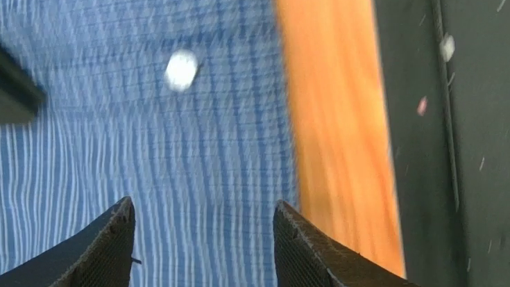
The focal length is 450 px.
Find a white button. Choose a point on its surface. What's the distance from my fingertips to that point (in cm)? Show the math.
Where the fingertips would meet: at (203, 212), depth ≈ 14.9 cm
White button: at (182, 68), depth ≈ 21.3 cm
Forward = object depth - fingertip depth = 21.3 - 14.9 = 6.4 cm
Right of the fingertips ≈ -1.0 cm
Down from the fingertips ≈ -6.0 cm
Total distance = √(forward² + right² + down²) = √(6.4² + (-1.0)² + (-6.0)²) = 8.8 cm
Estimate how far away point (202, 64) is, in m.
0.21
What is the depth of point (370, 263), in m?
0.09
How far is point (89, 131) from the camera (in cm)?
24.2
